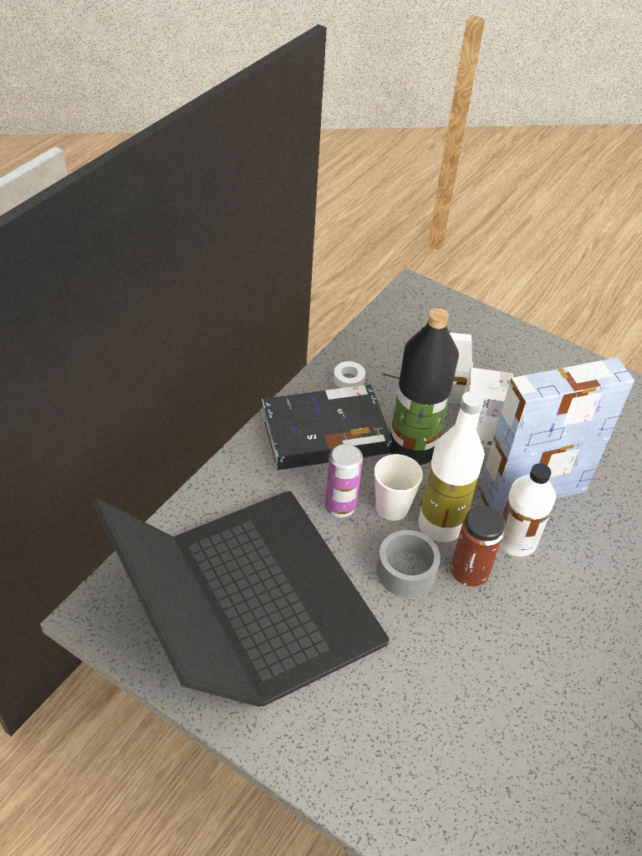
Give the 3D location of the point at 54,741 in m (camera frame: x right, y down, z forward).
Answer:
(-0.574, 0.676, 1.975)

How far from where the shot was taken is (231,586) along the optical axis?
4.638ft

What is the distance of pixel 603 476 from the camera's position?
1622mm

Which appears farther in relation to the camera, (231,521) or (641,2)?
(641,2)

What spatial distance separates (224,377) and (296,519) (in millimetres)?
631

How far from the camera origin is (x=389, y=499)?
148.0 centimetres

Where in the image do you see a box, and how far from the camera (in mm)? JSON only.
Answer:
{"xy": [555, 427], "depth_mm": 1421}

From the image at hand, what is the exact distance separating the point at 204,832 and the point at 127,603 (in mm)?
729

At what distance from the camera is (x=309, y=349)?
112.02 inches

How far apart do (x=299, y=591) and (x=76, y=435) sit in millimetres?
538

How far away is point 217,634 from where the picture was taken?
1.331 m

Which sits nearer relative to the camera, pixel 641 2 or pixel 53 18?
pixel 53 18

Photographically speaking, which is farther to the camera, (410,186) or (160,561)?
(410,186)

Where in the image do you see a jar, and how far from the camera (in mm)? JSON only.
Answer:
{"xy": [477, 546], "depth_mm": 1367}

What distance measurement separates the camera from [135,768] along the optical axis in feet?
6.383

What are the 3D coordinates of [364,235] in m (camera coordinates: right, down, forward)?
(0.156, -0.685, 3.260)

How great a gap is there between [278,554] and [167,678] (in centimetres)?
26.1

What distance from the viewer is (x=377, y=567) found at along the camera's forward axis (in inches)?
57.13

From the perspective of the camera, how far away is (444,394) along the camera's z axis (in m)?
1.496
